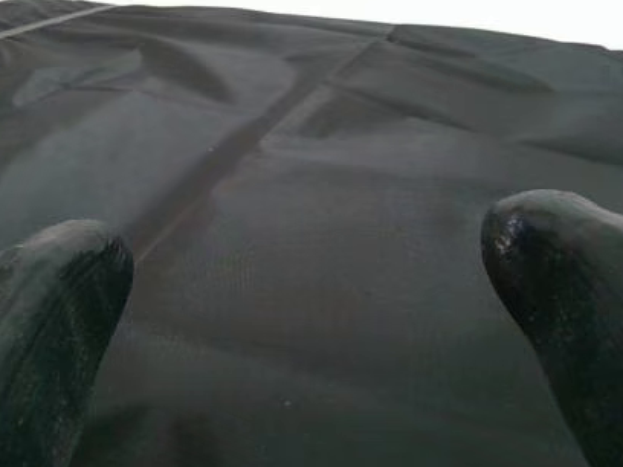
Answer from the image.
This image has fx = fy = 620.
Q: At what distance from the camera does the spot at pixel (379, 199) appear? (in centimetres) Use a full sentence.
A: Measured from the camera, the spot at pixel (379, 199) is 20.4 centimetres away.
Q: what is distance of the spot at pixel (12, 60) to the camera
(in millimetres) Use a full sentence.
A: In camera coordinates, the spot at pixel (12, 60) has a depth of 290 millimetres.
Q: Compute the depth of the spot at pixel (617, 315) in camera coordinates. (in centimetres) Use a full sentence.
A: The camera sees the spot at pixel (617, 315) at a depth of 7.3 centimetres.
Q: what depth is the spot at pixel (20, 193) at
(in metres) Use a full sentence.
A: The range from the camera to the spot at pixel (20, 193) is 0.183 metres.
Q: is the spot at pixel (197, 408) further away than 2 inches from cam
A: yes
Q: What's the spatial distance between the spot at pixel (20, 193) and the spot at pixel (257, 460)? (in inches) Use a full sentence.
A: The distance from the spot at pixel (20, 193) to the spot at pixel (257, 460) is 4.6 inches.
